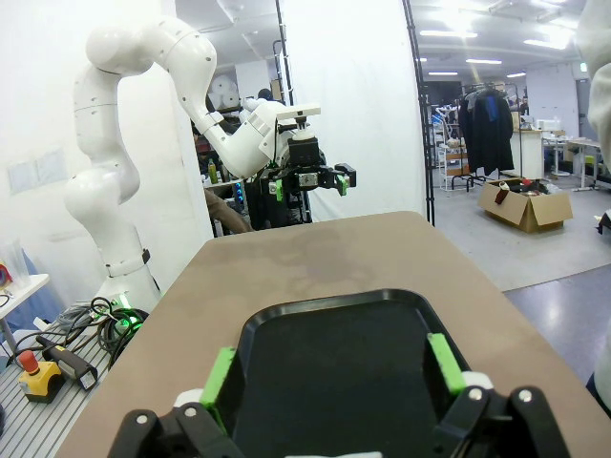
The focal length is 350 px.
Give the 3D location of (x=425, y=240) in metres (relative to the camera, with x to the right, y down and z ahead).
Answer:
(0.262, 0.002, 0.693)

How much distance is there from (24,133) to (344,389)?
2.34 metres

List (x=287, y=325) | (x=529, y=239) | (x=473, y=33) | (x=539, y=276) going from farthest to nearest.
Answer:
1. (x=473, y=33)
2. (x=529, y=239)
3. (x=539, y=276)
4. (x=287, y=325)

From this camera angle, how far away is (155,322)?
0.54 m

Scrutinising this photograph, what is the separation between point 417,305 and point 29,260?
2341mm

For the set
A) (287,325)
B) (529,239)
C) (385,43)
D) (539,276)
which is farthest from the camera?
(529,239)

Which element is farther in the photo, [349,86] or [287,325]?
[349,86]

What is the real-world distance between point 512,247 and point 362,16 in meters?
2.29

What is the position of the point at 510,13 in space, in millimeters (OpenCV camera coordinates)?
(2868, -3079, 3380)

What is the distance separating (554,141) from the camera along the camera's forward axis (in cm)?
432.5

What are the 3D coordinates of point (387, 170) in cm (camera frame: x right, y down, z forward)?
(42.8, -34.1, 164.4)

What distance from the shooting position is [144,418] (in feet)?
0.30

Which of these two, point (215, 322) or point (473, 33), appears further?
point (473, 33)

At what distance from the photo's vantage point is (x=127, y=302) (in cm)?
75.4

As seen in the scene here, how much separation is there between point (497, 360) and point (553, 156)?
625.3 cm

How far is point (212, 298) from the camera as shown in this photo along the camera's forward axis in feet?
1.98

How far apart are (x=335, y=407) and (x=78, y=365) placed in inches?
21.38

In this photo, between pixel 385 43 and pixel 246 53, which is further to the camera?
pixel 246 53

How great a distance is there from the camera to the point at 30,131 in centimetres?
162.6

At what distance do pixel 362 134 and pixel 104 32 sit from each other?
1271mm

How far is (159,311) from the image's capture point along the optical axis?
1.911 feet

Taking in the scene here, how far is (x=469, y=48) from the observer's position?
185.82 inches

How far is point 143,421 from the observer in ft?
0.29
